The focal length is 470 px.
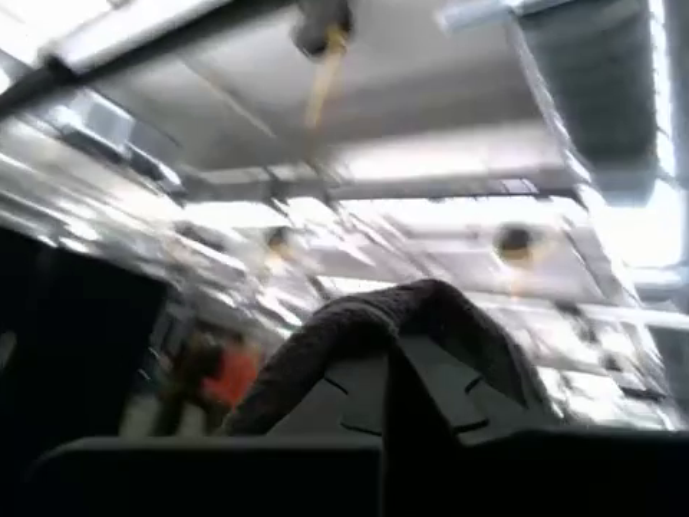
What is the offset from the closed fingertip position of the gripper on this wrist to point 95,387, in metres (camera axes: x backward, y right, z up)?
(-1.877, -1.086, -0.536)

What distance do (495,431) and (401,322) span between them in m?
0.043

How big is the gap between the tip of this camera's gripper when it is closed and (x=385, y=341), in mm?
17

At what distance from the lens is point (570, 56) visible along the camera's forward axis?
5.641ft

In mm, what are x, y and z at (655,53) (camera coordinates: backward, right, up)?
(-1651, 1105, 728)

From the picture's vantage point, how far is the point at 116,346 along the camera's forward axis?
206.5cm

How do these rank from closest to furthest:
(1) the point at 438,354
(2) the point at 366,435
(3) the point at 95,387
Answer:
(2) the point at 366,435 → (1) the point at 438,354 → (3) the point at 95,387

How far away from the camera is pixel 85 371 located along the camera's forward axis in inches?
78.28

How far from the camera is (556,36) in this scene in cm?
164.7

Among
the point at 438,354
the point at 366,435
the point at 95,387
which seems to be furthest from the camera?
the point at 95,387

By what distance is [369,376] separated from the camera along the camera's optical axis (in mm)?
76

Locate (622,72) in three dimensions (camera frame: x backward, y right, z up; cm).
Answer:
(-174.6, 104.4, 69.9)

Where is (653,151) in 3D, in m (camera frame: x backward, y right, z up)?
(-2.156, 1.437, 0.496)

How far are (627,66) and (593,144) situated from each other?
19.83 inches

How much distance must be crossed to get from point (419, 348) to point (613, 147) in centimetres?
248.5

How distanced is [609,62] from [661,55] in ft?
0.537

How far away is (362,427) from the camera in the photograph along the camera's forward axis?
60 millimetres

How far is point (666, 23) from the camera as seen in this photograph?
153.9 centimetres

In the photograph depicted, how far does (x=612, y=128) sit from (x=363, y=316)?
236.4 centimetres

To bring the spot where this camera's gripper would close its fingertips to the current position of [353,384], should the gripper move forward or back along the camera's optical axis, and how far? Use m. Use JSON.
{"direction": "back", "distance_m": 0.037}

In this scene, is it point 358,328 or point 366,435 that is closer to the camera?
point 366,435

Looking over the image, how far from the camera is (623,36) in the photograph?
5.234 ft

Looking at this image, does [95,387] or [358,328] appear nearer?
[358,328]

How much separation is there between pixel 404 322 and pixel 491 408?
38 millimetres

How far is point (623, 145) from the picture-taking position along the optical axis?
214.9 centimetres
